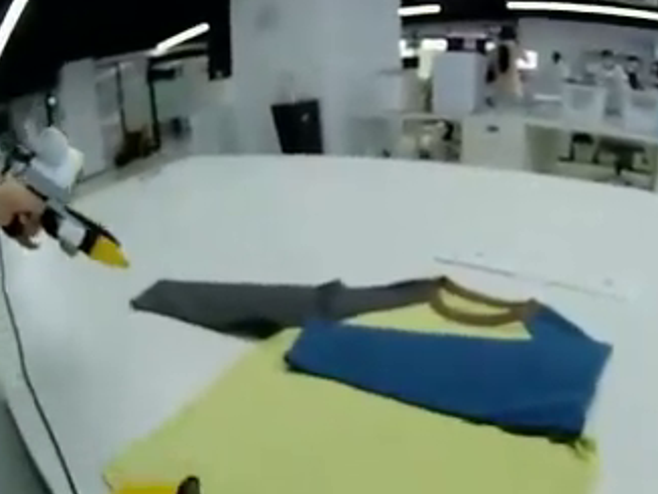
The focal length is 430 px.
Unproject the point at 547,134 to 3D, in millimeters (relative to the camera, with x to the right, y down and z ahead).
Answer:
(1446, -818, 2588)

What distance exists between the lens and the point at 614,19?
5218 millimetres

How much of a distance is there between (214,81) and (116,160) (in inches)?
158.84

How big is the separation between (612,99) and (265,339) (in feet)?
7.801

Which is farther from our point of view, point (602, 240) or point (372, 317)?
point (602, 240)

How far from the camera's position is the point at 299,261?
26.94 inches

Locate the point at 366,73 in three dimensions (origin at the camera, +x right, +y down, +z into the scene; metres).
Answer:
(0.229, -1.366, 3.183)

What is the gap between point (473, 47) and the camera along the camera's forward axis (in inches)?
186.14

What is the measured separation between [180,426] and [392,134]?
3302 mm

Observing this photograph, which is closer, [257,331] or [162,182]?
[257,331]

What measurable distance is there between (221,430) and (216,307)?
236 mm

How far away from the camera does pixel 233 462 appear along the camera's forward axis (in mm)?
323

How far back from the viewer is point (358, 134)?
127.22 inches

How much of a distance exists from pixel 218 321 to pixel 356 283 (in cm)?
19.4

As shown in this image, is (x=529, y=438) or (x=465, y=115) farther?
(x=465, y=115)

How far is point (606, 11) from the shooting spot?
16.745 ft

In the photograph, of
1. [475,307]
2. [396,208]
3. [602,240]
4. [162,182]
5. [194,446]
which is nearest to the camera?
[194,446]

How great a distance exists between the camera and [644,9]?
4638mm

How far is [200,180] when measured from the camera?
143.2cm

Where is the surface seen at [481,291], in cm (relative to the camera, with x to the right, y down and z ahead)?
(19.5, 5.6, 52.4)

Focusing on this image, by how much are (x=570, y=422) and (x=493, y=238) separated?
0.430m

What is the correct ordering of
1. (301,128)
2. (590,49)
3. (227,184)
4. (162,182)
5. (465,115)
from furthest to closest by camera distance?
(590,49)
(301,128)
(465,115)
(162,182)
(227,184)

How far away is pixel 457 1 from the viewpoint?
6.199 meters
